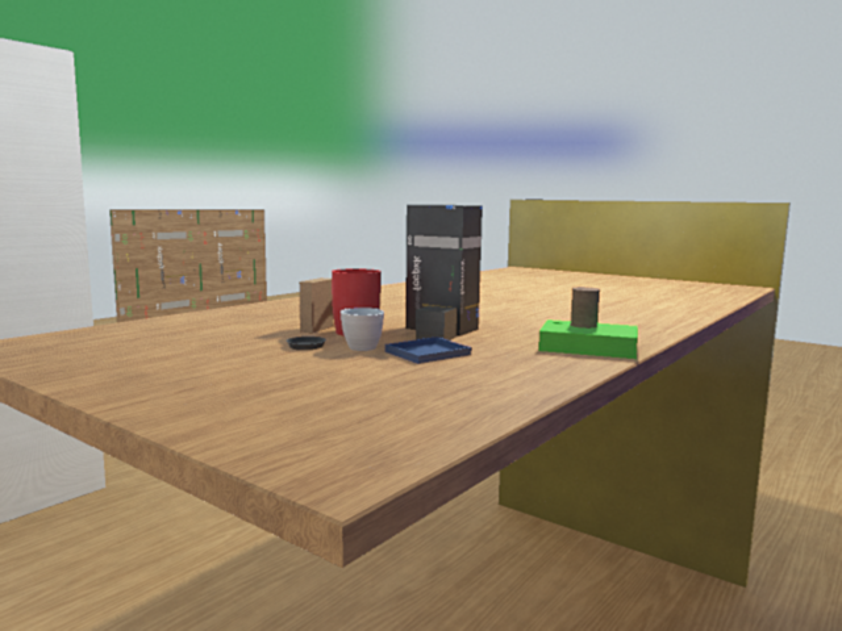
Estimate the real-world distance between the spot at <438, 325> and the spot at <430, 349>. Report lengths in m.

0.05 metres

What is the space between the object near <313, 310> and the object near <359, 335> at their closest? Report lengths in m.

0.09 metres

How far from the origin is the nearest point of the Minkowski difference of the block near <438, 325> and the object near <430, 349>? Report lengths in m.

0.01 metres

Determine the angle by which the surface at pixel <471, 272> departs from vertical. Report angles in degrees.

0°

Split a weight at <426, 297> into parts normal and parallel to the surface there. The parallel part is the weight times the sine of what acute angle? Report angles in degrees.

90°

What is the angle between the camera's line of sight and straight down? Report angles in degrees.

80°

